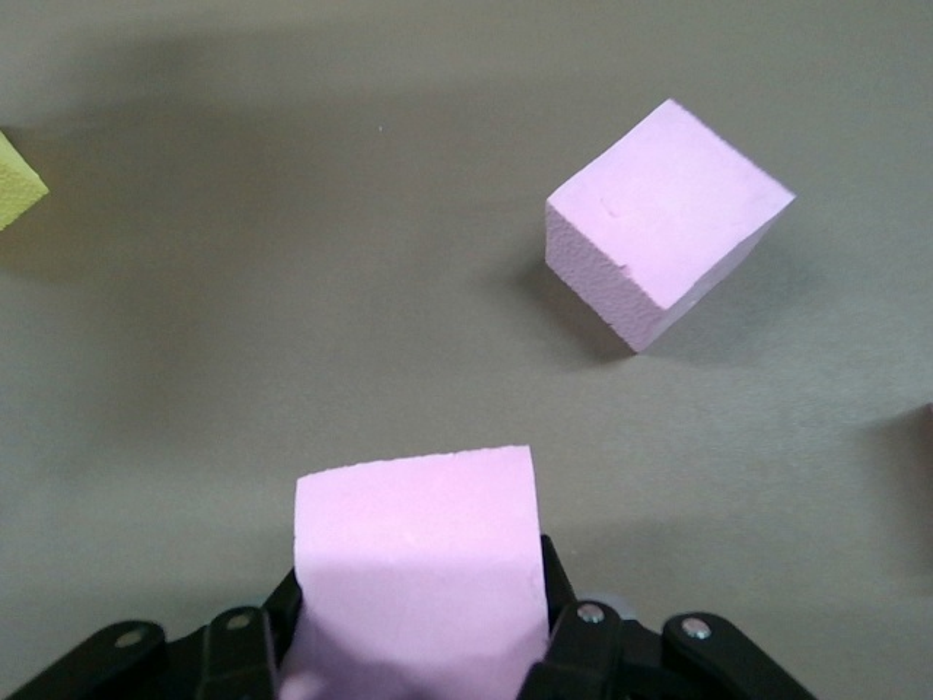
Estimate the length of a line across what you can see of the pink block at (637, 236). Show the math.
True span ≈ 8.1 cm
Edge pixels: (579, 295), (729, 146)
Span in pixels = sqrt((729 - 579)^2 + (295 - 146)^2) = 211 px
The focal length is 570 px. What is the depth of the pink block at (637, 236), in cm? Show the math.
Depth = focal length * true span / span in pixels = 570 * 8.1 / 211 = 21.9 cm
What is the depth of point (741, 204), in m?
0.197
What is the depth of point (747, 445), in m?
0.231
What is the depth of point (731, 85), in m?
0.276
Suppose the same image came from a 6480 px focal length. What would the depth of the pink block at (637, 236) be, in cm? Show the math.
Depth = focal length * true span / span in pixels = 6480 * 8.1 / 211 = 248.8 cm
